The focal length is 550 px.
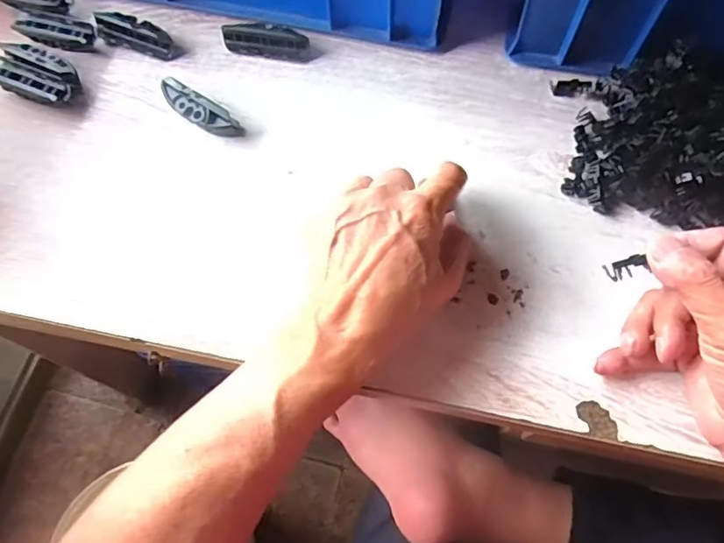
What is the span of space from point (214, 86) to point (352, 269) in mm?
227

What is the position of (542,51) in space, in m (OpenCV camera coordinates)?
(0.143, -0.175, 0.439)

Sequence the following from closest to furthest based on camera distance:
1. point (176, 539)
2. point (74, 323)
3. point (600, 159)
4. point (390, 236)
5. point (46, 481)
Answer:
point (176, 539) → point (390, 236) → point (74, 323) → point (600, 159) → point (46, 481)

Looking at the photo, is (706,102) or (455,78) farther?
(455,78)

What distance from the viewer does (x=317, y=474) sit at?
40.49 inches

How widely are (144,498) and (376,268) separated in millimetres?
168

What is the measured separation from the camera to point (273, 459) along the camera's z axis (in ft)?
0.954

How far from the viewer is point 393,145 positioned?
1.384ft

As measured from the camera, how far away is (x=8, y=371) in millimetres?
1183

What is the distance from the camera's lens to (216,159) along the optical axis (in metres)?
0.421

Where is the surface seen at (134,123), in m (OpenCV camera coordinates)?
(-0.179, -0.117, 0.435)

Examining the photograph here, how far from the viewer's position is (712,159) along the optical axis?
0.383 metres

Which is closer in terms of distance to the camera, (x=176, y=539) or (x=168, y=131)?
(x=176, y=539)

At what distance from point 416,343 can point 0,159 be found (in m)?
0.345

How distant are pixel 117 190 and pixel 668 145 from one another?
1.316ft

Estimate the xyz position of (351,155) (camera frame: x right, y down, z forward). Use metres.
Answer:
(-0.008, -0.088, 0.420)

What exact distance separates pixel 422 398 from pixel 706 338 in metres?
0.159

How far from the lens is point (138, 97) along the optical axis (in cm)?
44.3

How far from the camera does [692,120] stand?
1.283 feet

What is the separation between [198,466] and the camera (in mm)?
284

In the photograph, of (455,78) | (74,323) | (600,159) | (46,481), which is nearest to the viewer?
(74,323)

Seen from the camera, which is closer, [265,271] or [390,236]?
[390,236]

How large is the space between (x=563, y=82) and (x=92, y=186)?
36.9cm
